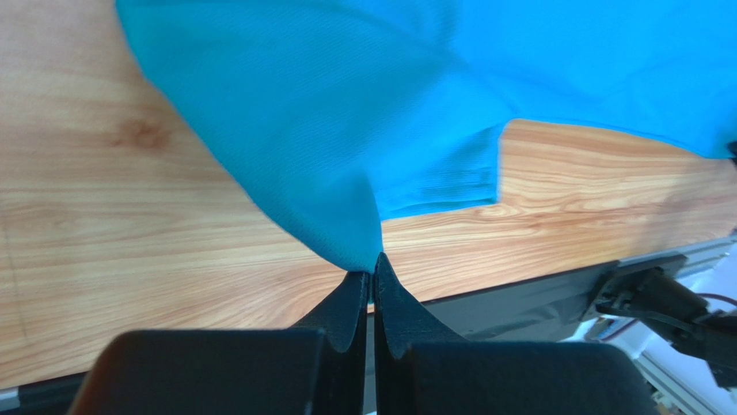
Need the camera-distance difference: the spot at pixel x=596, y=163 minus the spot at pixel x=121, y=85.
=> 159 mm
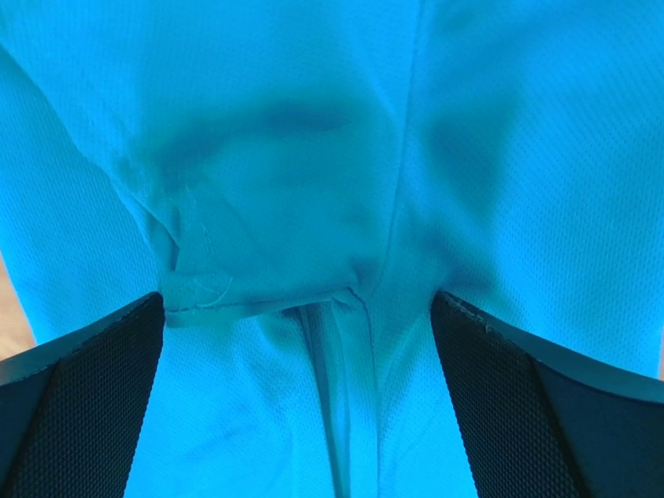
Need the camera-distance difference: the spot at pixel x=279, y=399 minus the spot at pixel x=89, y=110.
=> 26 mm
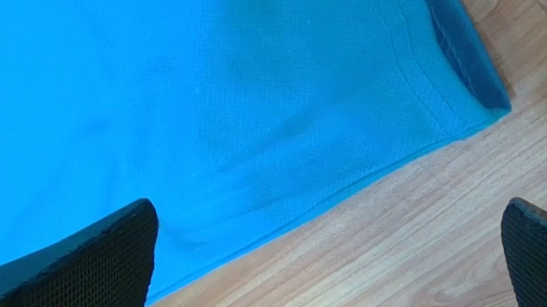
Need the camera-distance difference: the spot at pixel x=41, y=157 minus the spot at pixel x=485, y=76.
=> 107 mm
